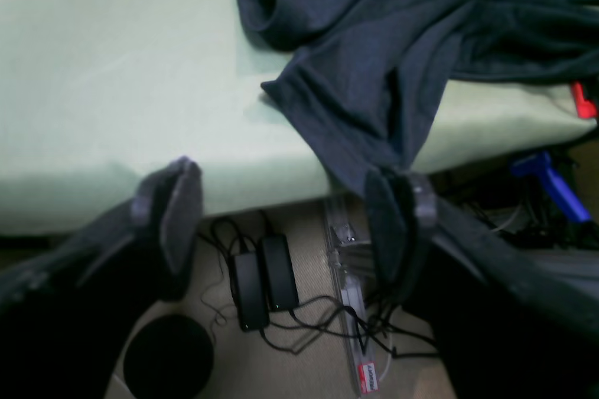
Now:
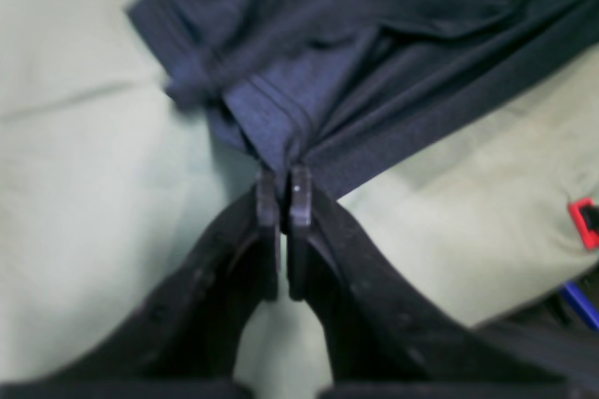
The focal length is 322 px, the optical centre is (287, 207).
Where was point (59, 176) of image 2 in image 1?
out of view
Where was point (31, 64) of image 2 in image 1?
out of view
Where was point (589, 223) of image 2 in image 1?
[586, 95]
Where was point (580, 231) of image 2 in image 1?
[577, 106]
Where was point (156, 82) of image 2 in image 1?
out of view
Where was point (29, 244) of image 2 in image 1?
out of view
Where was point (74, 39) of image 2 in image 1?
out of view
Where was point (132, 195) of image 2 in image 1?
out of view
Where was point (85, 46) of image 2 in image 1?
out of view
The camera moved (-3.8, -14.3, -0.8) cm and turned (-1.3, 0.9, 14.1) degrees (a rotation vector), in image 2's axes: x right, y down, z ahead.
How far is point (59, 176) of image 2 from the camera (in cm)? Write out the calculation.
Match in image 1: out of view, so can't triangulate
Depth: about 18.0 cm
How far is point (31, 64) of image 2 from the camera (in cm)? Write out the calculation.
Match in image 1: out of view, so can't triangulate
Depth: about 18.2 cm
